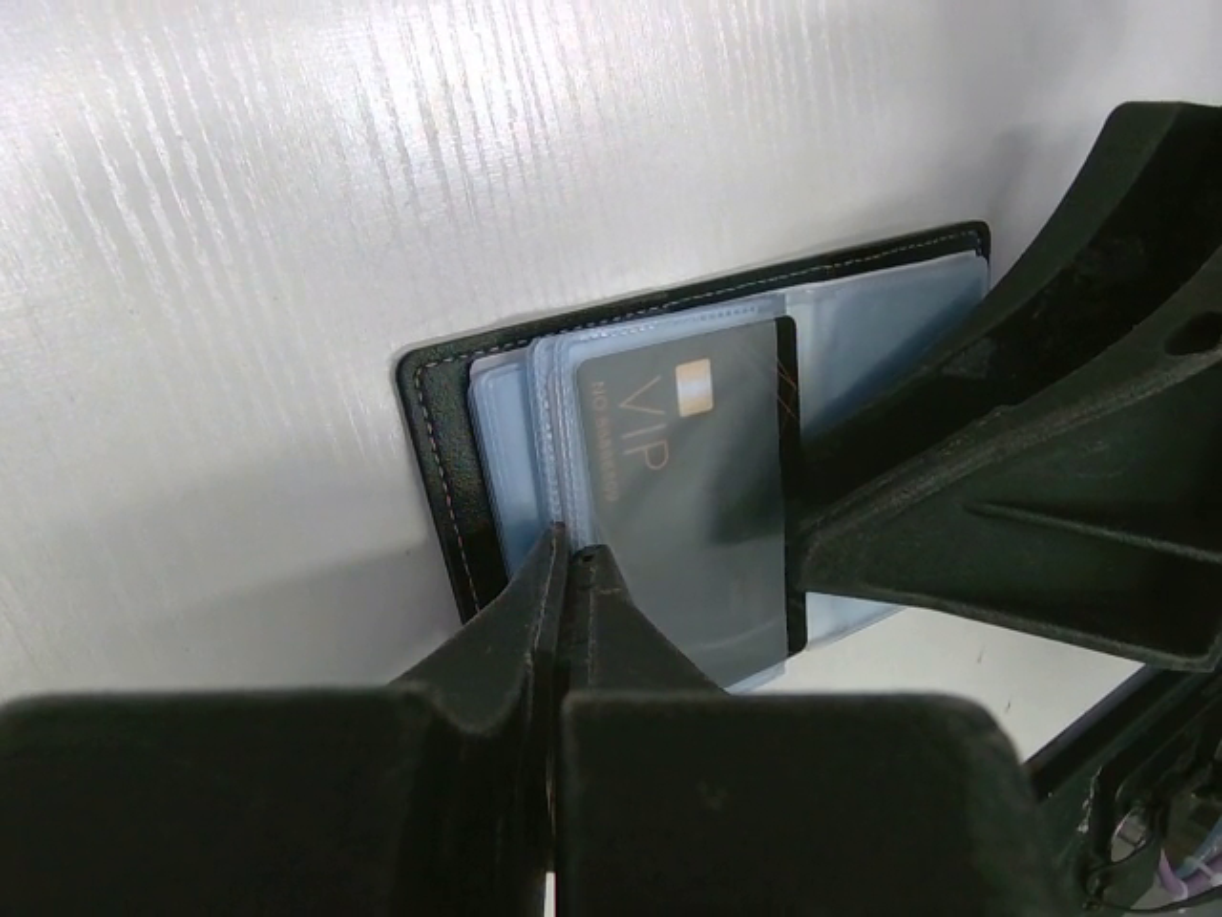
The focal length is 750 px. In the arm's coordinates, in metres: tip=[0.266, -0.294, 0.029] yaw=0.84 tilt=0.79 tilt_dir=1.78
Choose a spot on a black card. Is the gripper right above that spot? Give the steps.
Black card: at (690, 421)
Where the gripper would land: (554, 541)
Offset right in the picture ≈ 0.026 m
Offset up in the picture ≈ 0.026 m
Picture right, in the arm's axes = (cos(yaw), sin(yaw)) = (cos(0.84), sin(0.84)) = (0.667, 0.745)
Picture up, in the arm's axes = (-sin(yaw), cos(yaw)) = (-0.745, 0.667)
Move = offset right × picture right + offset up × picture up = 0.026 × (0.667, 0.745) + 0.026 × (-0.745, 0.667) = (-0.002, 0.037) m
Goal = tip + move = (0.266, -0.294) + (-0.002, 0.037) = (0.264, -0.257) m
Distance to move = √((-0.002)² + 0.037²) = 0.037 m
Lined up (within 0.02 m)? 0.037 ≥ 0.02, so no
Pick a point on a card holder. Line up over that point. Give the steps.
Card holder: at (434, 373)
Where the gripper would land: (554, 541)
Offset right in the picture ≈ -0.025 m
Offset up in the picture ≈ 0.038 m
Picture right, in the arm's axes = (cos(yaw), sin(yaw)) = (cos(0.84), sin(0.84)) = (0.667, 0.745)
Picture up, in the arm's axes = (-sin(yaw), cos(yaw)) = (-0.745, 0.667)
Move = offset right × picture right + offset up × picture up = -0.025 × (0.667, 0.745) + 0.038 × (-0.745, 0.667) = (-0.045, 0.007) m
Goal = tip + move = (0.266, -0.294) + (-0.045, 0.007) = (0.221, -0.287) m
Distance to move = √((-0.045)² + 0.007²) = 0.046 m
Lined up already (within 0.02 m)? 0.046 ≥ 0.02, so no
